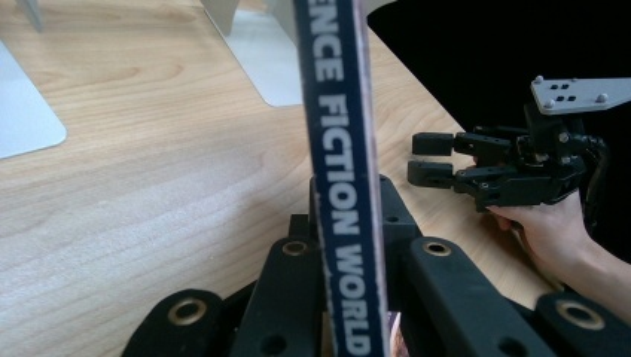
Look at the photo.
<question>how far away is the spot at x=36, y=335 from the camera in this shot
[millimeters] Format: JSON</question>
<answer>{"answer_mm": 129}</answer>
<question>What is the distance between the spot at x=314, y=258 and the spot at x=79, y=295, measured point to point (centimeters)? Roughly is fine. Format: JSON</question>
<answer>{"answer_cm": 13}</answer>
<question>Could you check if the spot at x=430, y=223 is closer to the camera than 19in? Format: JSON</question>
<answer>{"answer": true}</answer>
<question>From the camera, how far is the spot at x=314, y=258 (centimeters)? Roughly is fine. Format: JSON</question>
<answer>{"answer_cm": 7}</answer>
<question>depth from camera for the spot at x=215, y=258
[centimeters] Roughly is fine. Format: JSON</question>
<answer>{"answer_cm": 18}</answer>
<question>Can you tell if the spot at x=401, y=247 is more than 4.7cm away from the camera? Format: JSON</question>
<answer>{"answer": true}</answer>
